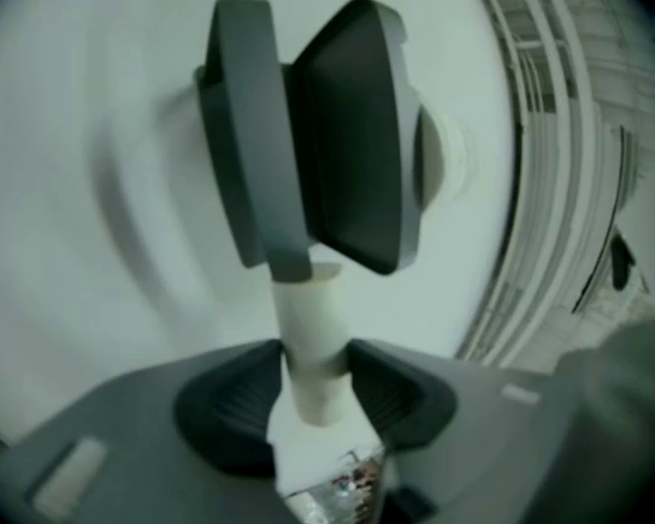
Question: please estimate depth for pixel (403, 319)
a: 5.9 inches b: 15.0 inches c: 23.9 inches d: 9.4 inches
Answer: b

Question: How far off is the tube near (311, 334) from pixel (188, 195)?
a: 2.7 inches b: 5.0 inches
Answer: b

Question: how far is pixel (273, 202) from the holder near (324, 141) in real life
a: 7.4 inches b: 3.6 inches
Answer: b

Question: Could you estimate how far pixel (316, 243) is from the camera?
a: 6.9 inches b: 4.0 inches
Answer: a

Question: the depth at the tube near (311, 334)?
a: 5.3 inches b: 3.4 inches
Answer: b

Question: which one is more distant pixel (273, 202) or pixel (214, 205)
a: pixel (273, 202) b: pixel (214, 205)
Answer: b

